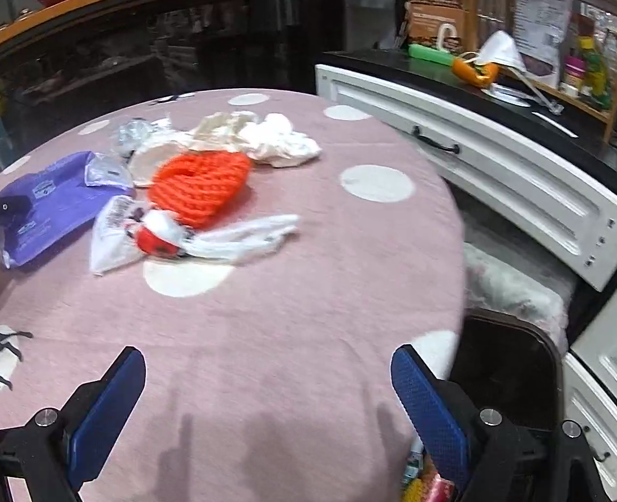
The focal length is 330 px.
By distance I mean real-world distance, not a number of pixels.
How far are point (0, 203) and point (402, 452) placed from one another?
36.0cm

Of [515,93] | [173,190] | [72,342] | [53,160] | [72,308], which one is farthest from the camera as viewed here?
[515,93]

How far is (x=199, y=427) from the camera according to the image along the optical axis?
13.9 cm

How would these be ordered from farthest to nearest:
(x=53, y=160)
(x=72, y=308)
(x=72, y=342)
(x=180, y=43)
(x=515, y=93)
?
(x=180, y=43) → (x=515, y=93) → (x=53, y=160) → (x=72, y=308) → (x=72, y=342)

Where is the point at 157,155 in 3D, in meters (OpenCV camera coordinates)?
(-0.136, -0.089, 0.267)

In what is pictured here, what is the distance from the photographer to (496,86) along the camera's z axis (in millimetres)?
477

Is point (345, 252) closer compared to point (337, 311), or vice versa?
point (337, 311)

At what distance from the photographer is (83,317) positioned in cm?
18.6

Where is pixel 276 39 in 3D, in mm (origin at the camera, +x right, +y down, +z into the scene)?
(-120, -971, 1267)

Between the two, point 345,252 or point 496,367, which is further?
point 496,367

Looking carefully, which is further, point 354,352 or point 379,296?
point 379,296

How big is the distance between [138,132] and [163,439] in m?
0.346

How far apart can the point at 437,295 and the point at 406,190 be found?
125mm

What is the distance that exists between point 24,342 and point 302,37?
1.448 metres

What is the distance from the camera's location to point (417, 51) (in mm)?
701

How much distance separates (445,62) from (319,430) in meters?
0.833

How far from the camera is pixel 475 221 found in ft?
2.222

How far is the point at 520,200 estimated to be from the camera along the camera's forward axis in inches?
18.18

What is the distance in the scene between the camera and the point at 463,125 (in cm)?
49.4

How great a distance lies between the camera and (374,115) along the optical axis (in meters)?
0.671

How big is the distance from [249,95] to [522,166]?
0.491 metres

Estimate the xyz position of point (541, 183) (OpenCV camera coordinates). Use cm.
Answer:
(37.3, -10.8, 41.4)

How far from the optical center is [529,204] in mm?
448
